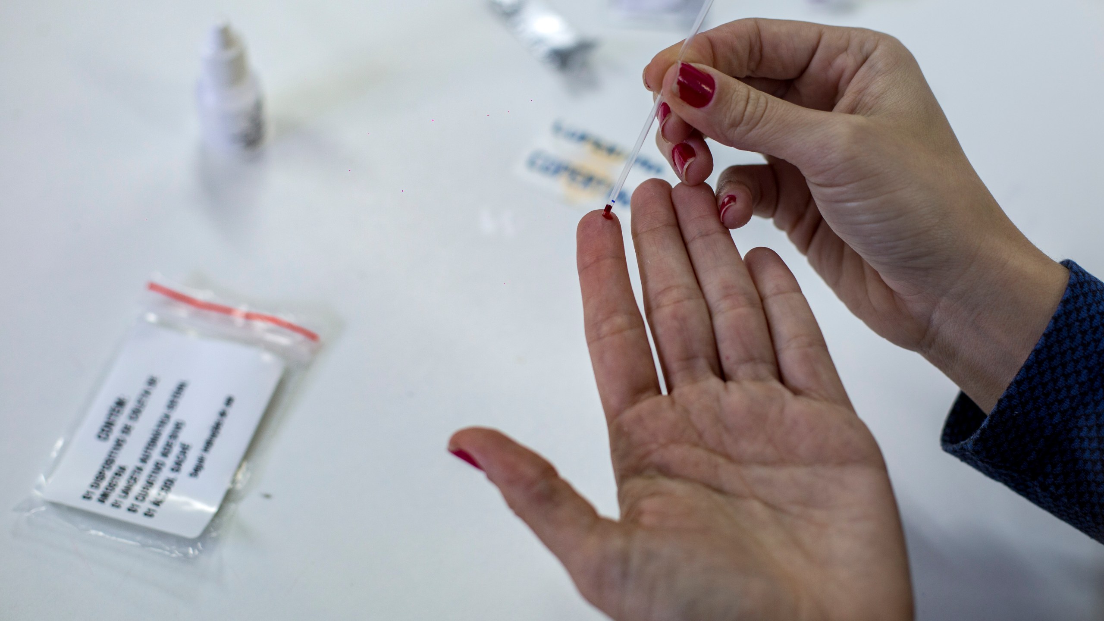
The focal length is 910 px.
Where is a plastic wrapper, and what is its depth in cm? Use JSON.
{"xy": [174, 424], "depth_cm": 36.4}
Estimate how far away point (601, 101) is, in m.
0.47
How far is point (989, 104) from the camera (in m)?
0.49
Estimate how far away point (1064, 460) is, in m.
0.34
